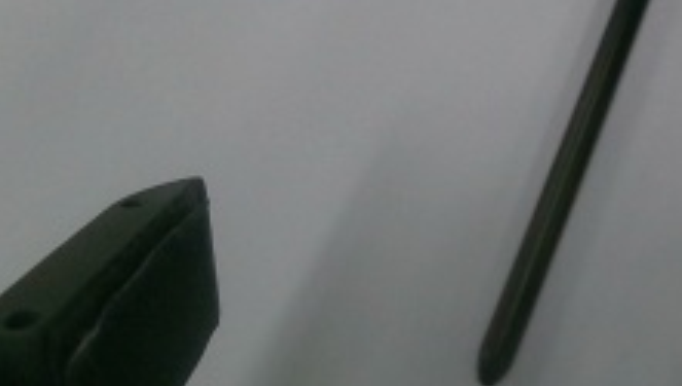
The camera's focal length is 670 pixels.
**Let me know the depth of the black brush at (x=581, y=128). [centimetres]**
Roughly 14.0 centimetres from the viewpoint.

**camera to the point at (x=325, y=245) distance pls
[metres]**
The camera is 0.148 metres from the point at (x=325, y=245).

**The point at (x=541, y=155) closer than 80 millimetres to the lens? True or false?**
false

